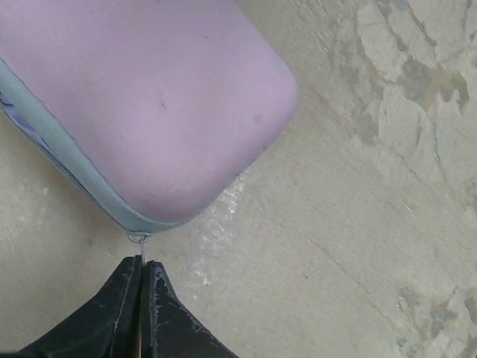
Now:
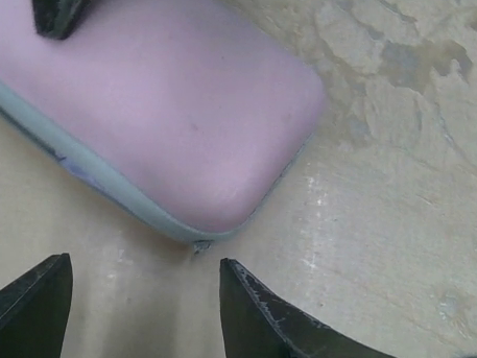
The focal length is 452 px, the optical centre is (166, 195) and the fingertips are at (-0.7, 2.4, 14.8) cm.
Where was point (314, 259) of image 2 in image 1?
[308, 235]
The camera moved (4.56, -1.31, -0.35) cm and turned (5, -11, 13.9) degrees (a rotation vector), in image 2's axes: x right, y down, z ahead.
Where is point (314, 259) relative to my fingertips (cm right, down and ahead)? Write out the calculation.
Same point in image 1: (308, 235)
Lens distortion: small
With the camera's turn undone = (308, 235) rotated by (-5, 11, -13.9) degrees = (423, 230)
Disparity in x = 423 − 314 = 109 px
Pixels from centre = 423 − 166 = 257 px
Depth = (focal length × move right − pixels from centre × move ahead) ÷ disparity = (452 × 4.56 − 257 × (-0.35)) ÷ 109 = (2061.12 − (-89.95)) ÷ 109 = 2151.07 ÷ 109 = 19.7 cm
Right of the camera = (x − centre x) × depth ÷ focal length = (314 − 166) × 19.7 ÷ 452 = 6.5 cm
Down from the camera = (y − centre y) × depth ÷ focal length = (259 − 195) × 19.7 ÷ 452 = 2.8 cm
From the fingertips = (right, down, depth) − fingertips = (6.5, 2.8, 19.7) − (-0.7, 2.4, 14.8) = (7.2, 0.4, 4.9) cm
Between the fingers? no
